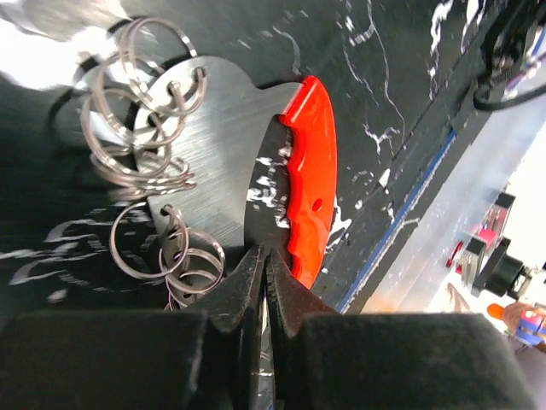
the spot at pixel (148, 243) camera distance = 109 mm
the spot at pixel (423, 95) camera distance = 204 mm
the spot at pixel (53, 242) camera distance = 87 mm
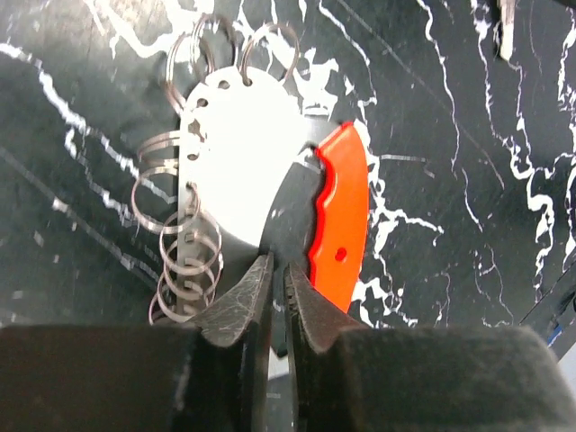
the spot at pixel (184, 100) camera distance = 118 mm
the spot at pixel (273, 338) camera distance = 170 mm
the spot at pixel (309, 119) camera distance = 141 mm
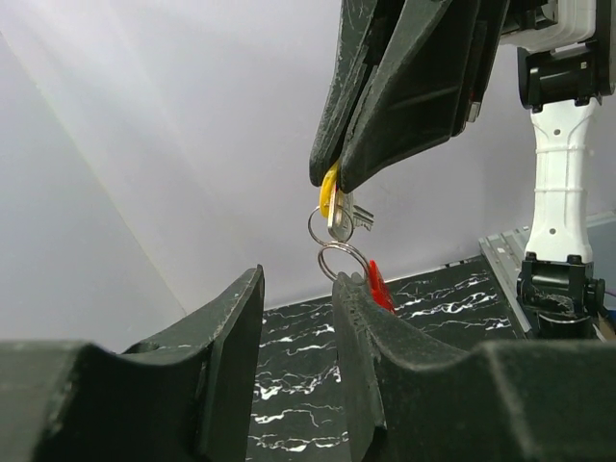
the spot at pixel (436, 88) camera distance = 162 mm
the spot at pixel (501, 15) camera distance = 163 mm
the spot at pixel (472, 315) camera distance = 629 mm
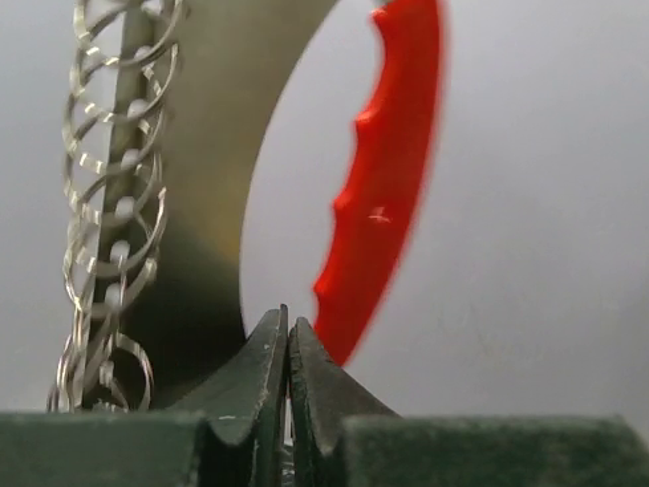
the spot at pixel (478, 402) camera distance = 672 mm
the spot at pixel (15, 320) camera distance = 682 mm
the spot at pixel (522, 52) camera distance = 577 mm
